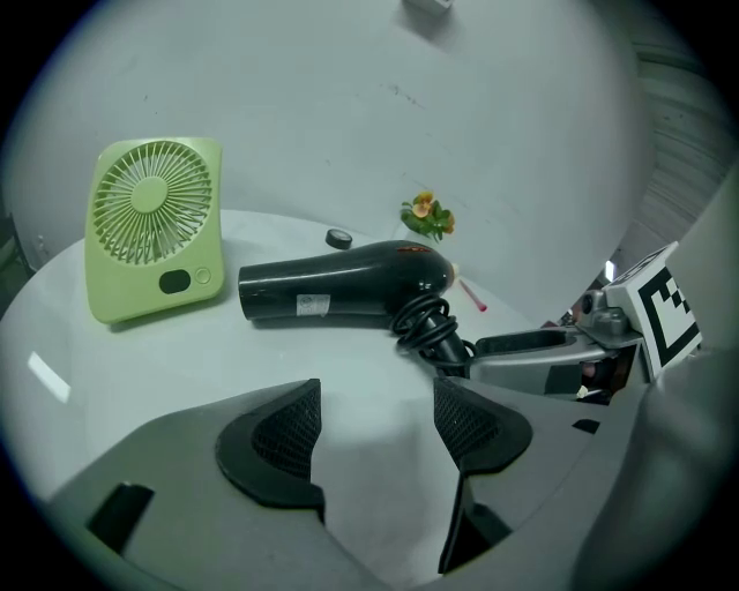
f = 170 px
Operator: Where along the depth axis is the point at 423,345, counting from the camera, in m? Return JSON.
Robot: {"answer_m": 0.149}
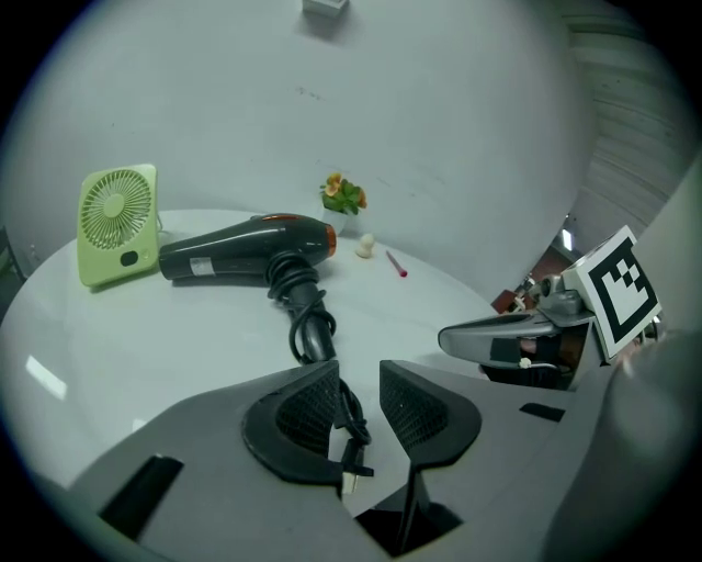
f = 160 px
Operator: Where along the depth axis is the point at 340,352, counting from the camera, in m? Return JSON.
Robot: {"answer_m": 0.186}
